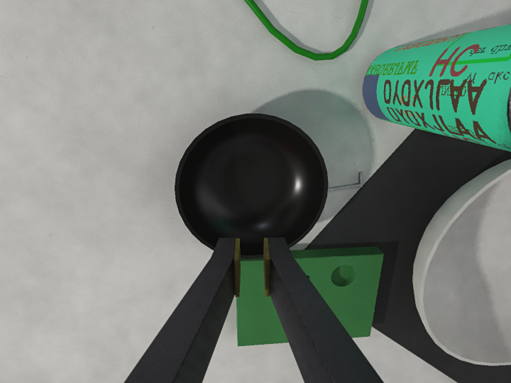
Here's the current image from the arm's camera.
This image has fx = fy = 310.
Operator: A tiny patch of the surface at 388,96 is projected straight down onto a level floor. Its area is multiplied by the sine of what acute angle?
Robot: 0 deg
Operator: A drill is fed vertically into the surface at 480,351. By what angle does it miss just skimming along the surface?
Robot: 16 deg
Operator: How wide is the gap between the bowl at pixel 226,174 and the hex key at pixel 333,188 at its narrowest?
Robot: 2 centimeters
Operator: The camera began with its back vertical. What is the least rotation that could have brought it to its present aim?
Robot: 69 deg
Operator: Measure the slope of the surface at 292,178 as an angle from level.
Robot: 27 deg
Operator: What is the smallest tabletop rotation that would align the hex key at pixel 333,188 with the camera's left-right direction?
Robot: 7 deg
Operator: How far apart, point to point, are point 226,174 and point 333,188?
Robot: 9 centimeters
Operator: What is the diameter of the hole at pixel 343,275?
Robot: 2 centimeters
